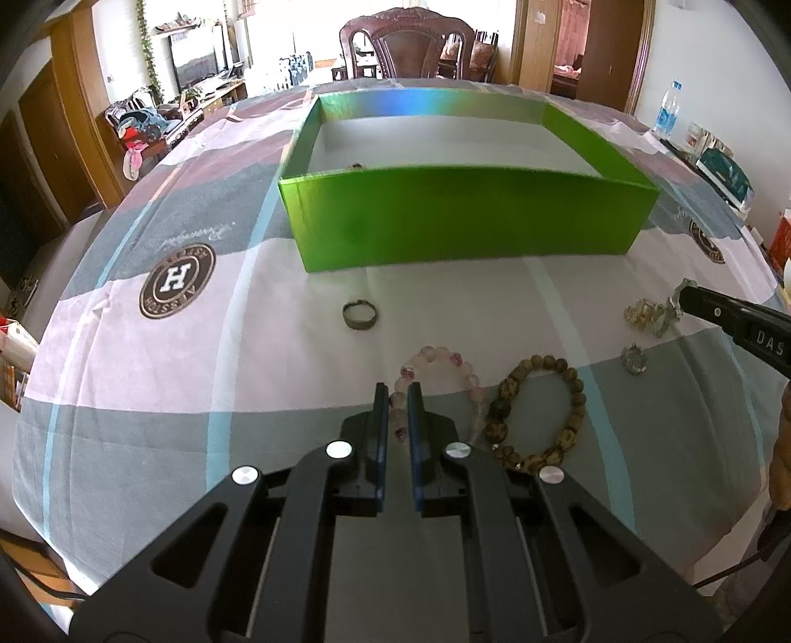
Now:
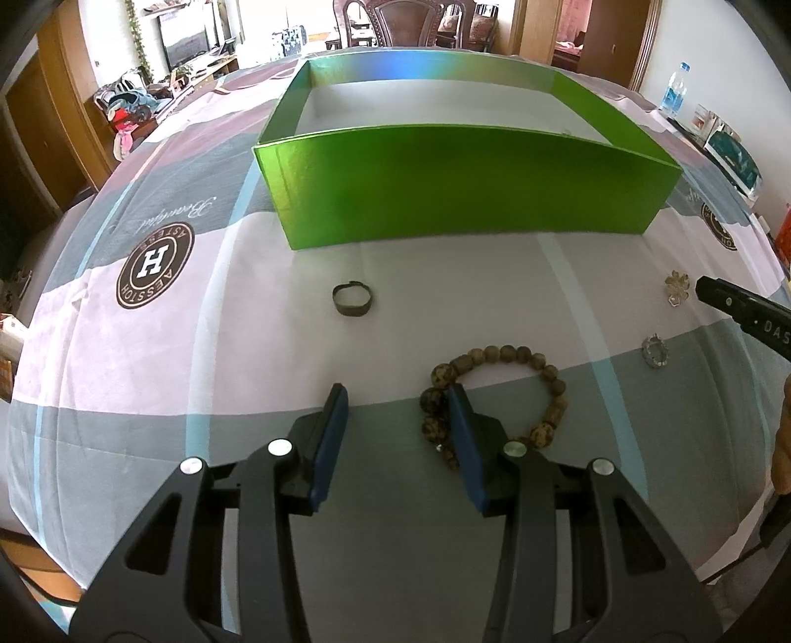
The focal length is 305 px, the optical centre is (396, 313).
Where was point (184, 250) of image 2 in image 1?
[206, 269]
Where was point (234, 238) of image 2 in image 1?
[254, 260]
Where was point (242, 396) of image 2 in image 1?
[261, 396]
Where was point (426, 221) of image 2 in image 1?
[424, 249]
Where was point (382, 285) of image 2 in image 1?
[386, 303]
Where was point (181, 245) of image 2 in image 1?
[203, 264]
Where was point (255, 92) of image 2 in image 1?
[267, 121]
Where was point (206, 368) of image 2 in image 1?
[228, 372]
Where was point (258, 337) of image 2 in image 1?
[277, 346]
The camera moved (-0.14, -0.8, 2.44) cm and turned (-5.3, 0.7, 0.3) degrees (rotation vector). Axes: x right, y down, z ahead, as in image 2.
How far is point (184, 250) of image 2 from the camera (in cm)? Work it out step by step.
Match in image 1: (206, 269)
Lens distortion: too large to triangulate
Estimated depth ≈ 17.8 cm
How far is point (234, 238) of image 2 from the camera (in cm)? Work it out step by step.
Match in image 1: (254, 260)
Lens distortion: too large to triangulate
Estimated depth ≈ 18.0 cm
